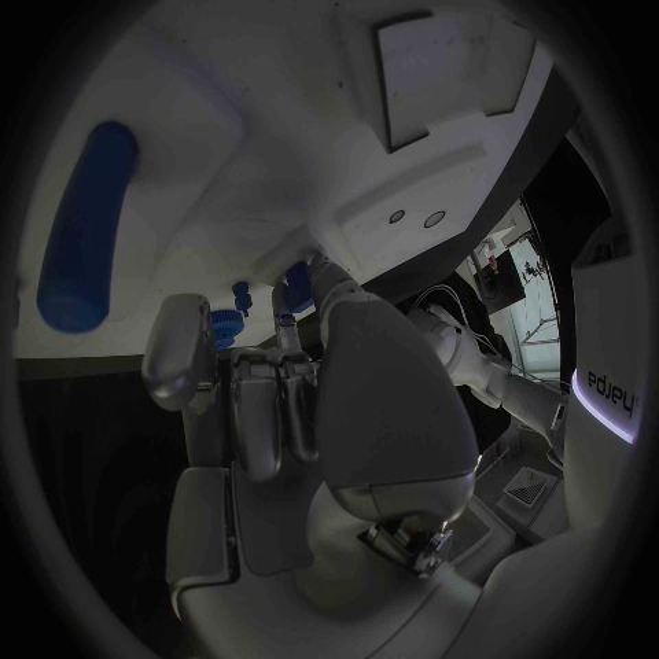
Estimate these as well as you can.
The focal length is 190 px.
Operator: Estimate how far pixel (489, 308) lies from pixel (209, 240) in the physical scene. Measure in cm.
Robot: 186 cm
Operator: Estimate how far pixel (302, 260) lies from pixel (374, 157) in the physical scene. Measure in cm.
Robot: 7 cm
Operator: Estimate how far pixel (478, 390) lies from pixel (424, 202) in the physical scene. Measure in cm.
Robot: 49 cm
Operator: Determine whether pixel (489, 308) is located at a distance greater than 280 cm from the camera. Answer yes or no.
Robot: no
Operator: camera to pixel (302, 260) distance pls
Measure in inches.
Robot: 5 in
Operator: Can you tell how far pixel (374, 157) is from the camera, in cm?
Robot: 8 cm
